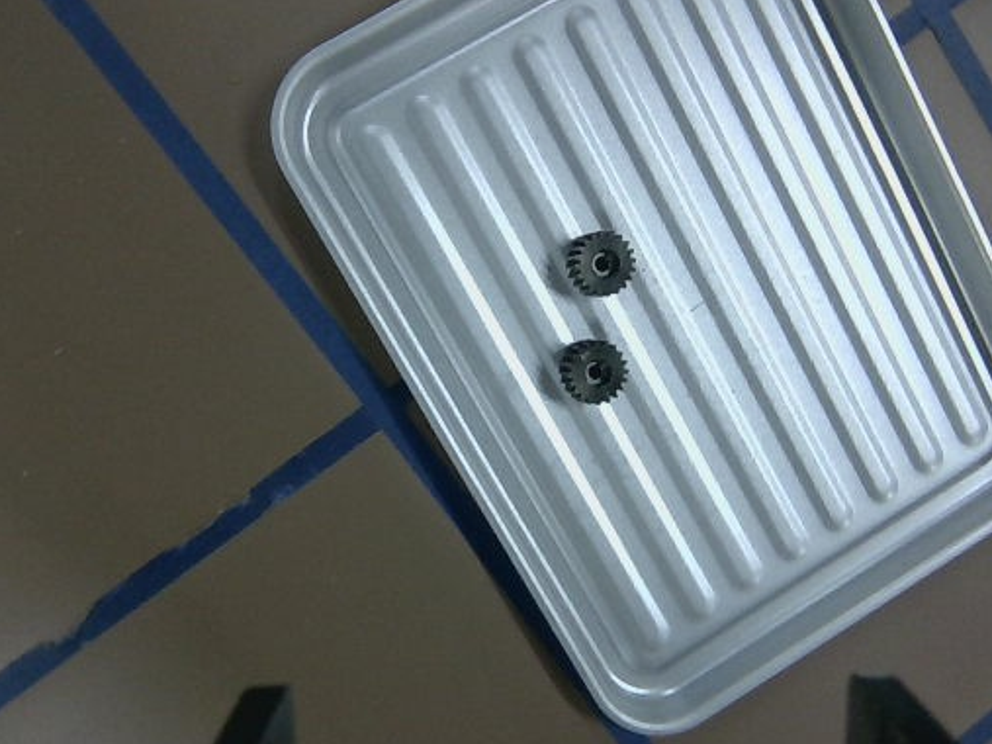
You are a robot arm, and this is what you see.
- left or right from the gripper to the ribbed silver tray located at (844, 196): Right.
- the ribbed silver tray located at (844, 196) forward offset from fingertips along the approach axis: 17cm.
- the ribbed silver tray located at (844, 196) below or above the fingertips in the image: Above.
